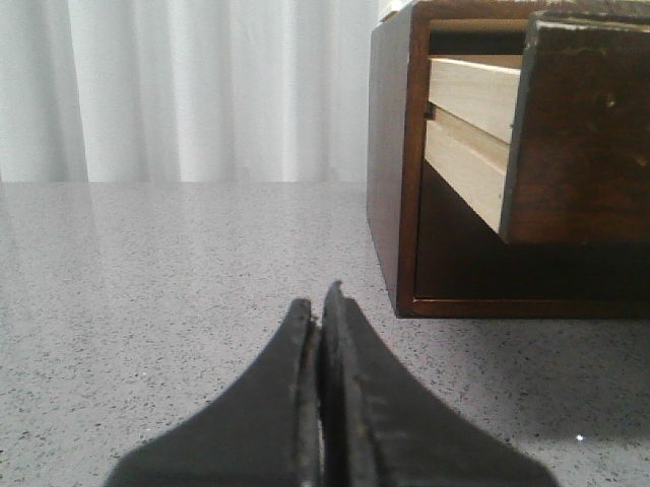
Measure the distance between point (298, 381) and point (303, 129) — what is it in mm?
687

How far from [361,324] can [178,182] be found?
70.8 centimetres

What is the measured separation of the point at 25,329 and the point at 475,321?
309mm

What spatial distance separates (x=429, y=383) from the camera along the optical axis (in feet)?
0.922

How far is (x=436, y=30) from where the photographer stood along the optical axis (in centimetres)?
30.1

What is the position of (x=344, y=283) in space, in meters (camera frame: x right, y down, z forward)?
(0.016, 0.051, 0.408)

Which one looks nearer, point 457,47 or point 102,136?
point 457,47

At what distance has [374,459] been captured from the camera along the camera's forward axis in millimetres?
59

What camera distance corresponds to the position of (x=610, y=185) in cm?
17.7

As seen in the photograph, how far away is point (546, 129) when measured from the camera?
170 mm

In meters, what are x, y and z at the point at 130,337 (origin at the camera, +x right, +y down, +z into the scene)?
(-0.129, 0.077, 0.330)

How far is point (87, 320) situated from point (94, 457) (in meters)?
0.143

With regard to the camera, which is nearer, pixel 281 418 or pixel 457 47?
pixel 281 418

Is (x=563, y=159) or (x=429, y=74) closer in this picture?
(x=563, y=159)

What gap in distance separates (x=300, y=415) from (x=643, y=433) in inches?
9.73

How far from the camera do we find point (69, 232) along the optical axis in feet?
1.763

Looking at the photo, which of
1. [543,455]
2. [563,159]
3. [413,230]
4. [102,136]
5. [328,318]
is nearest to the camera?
[328,318]

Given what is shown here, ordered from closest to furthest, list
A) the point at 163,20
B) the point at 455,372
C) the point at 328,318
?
1. the point at 328,318
2. the point at 455,372
3. the point at 163,20

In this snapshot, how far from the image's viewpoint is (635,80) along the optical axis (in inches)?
6.49

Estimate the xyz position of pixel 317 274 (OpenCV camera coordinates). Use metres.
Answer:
(-0.007, 0.046, 0.427)

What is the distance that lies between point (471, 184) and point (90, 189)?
25.34 inches

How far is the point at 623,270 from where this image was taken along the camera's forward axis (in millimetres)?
342

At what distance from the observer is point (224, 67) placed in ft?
2.325
